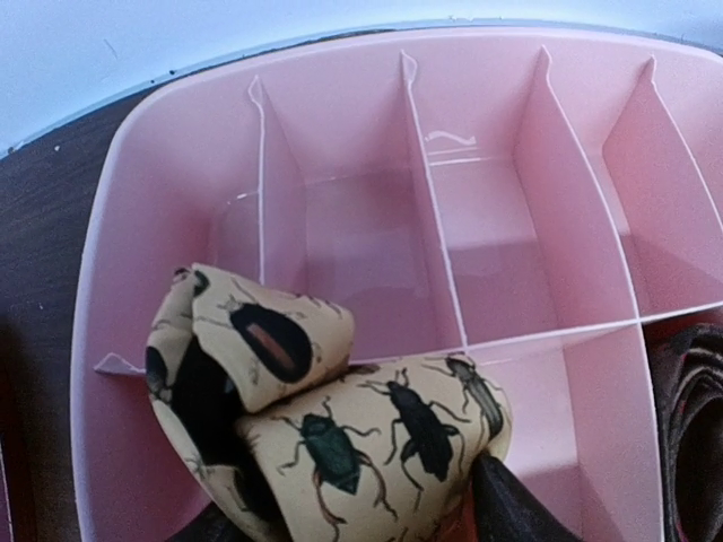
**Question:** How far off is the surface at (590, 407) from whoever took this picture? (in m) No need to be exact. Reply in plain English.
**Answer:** Seen from the camera, the surface at (590, 407) lies at a depth of 0.13 m.

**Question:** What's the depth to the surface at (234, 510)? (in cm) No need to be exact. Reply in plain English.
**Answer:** The estimated depth of the surface at (234, 510) from the camera is 6 cm.

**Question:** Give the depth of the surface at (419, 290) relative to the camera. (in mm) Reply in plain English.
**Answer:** The estimated depth of the surface at (419, 290) from the camera is 179 mm.

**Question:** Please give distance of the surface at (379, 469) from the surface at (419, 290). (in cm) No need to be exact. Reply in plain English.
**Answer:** The distance separating the surface at (379, 469) and the surface at (419, 290) is roughly 12 cm.

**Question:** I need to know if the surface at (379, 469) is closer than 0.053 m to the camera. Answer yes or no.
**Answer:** No.

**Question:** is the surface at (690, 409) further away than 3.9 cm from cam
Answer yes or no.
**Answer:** Yes.

